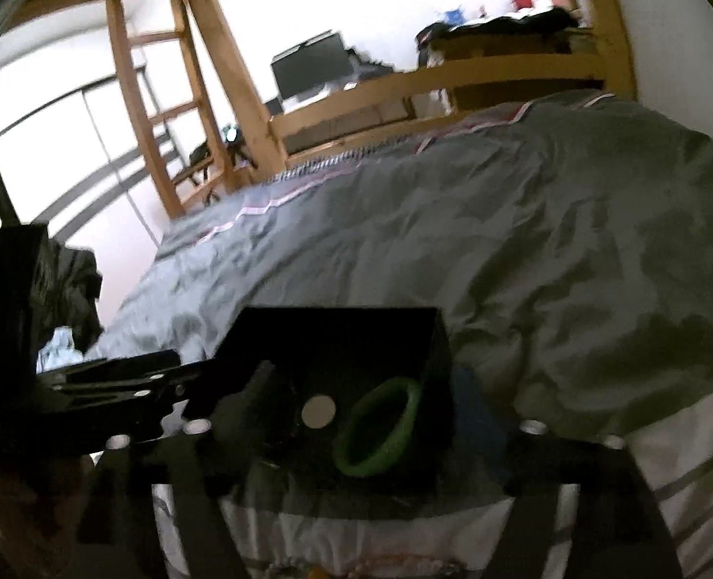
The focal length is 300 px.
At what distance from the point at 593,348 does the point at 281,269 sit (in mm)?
351

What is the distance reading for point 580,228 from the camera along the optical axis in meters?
0.230

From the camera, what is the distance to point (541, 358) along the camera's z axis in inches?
6.69

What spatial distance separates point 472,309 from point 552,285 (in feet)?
0.228

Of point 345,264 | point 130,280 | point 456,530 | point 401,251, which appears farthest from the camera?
point 130,280

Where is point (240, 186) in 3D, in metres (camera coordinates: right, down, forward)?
(-0.389, -0.344, 0.909)

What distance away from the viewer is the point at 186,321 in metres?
0.363

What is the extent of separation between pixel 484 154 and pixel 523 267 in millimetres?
211

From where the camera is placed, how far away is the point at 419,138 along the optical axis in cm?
47.4

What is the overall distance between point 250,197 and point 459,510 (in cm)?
63.9

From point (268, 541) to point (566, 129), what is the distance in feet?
1.956

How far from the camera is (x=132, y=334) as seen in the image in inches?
16.09

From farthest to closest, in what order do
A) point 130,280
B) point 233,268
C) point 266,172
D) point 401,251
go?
point 130,280 > point 266,172 > point 233,268 > point 401,251

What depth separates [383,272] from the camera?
316 mm

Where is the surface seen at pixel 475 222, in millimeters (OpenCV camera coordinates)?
(125, -71, 292)

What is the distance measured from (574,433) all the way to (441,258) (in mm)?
196

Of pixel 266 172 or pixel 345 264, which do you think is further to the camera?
pixel 266 172

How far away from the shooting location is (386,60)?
57.05 inches

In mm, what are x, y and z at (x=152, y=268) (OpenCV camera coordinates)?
(-513, -54, 624)

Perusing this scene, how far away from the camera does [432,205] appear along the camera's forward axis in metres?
0.345

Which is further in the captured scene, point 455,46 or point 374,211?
point 455,46

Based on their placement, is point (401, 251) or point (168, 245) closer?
point (401, 251)

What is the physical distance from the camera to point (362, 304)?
296 millimetres
